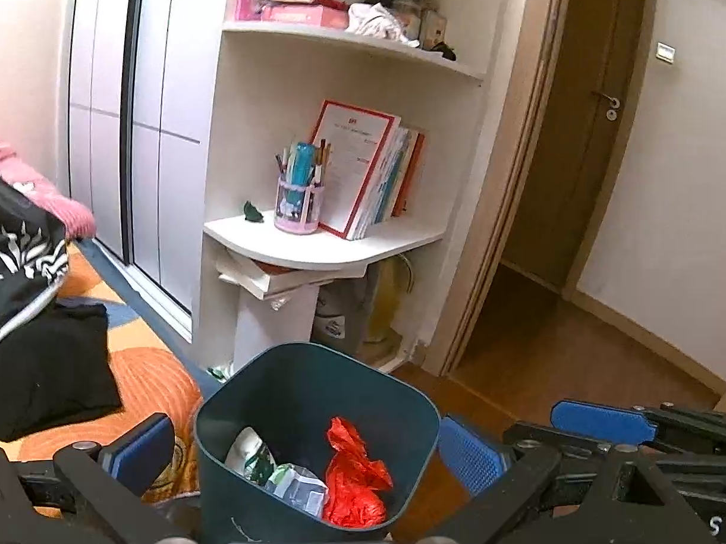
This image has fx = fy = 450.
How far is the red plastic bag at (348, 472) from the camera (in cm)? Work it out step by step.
True size ≈ 8.0 cm
Edges: (325, 471), (389, 475)
Size in the image = sqrt((389 - 325)^2 + (475 - 471)^2) = 64 px
Depth = focal length * true size / size in the image = 450 * 8.0 / 64 = 56.2 cm
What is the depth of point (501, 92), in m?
0.885
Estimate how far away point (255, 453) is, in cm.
50.9
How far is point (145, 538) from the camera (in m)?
0.060
